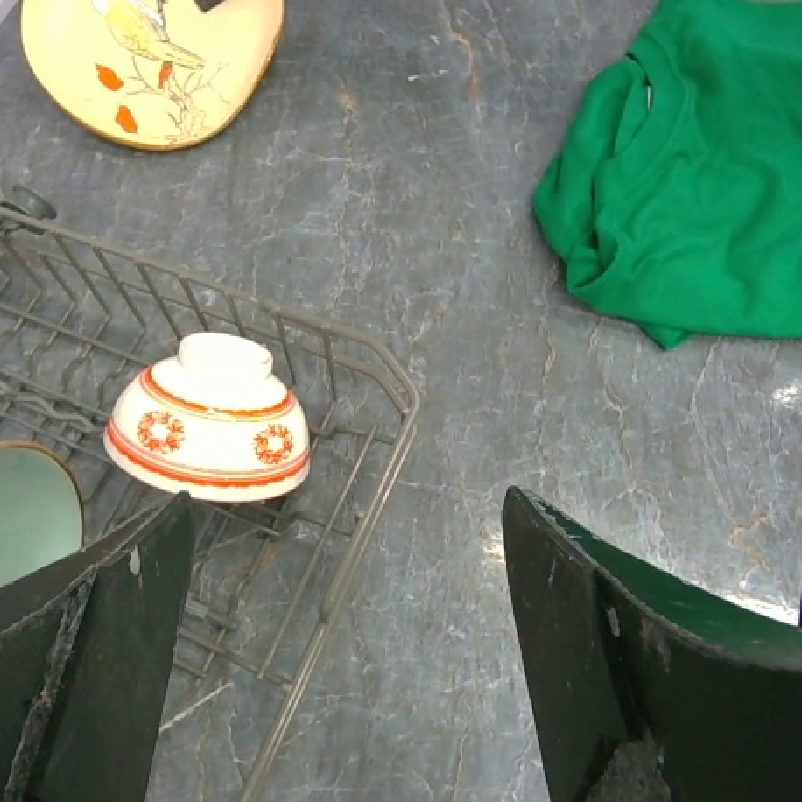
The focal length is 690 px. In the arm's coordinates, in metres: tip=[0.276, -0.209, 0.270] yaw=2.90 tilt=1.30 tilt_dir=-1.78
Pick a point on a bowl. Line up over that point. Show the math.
Bowl: at (207, 424)
Going straight down, the gripper lands at: (407, 641)
Gap right in the picture ≈ -0.088 m
Gap up in the picture ≈ 0.091 m
Picture right, in the arm's axes = (cos(yaw), sin(yaw)) = (cos(2.90), sin(2.90)) = (-0.971, 0.239)
Picture up, in the arm's axes = (-sin(yaw), cos(yaw)) = (-0.239, -0.971)
Move = gap right × picture right + gap up × picture up = -0.088 × (-0.971, 0.239) + 0.091 × (-0.239, -0.971) = (0.064, -0.109) m
New position = tip + move = (0.276, -0.209) + (0.064, -0.109) = (0.340, -0.318) m
Length of the move = √(0.064² + (-0.109)²) = 0.126 m
Lined up to begin with (within 0.02 m)? 0.126 ≥ 0.02, so no
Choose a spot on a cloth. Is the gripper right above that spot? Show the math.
Cloth: at (717, 193)
Going straight down, the gripper lands at: (407, 641)
Gap right in the picture ≈ 0.222 m
Gap up in the picture ≈ 0.283 m
Picture right, in the arm's axes = (cos(yaw), sin(yaw)) = (cos(2.90), sin(2.90)) = (-0.971, 0.239)
Picture up, in the arm's axes = (-sin(yaw), cos(yaw)) = (-0.239, -0.971)
Move = gap right × picture right + gap up × picture up = 0.222 × (-0.971, 0.239) + 0.283 × (-0.239, -0.971) = (-0.283, -0.222) m
New position = tip + move = (0.276, -0.209) + (-0.283, -0.222) = (-0.007, -0.431) m
Length of the move = √((-0.283)² + (-0.222)²) = 0.360 m
Lined up (within 0.02 m)? 0.360 ≥ 0.02, so no
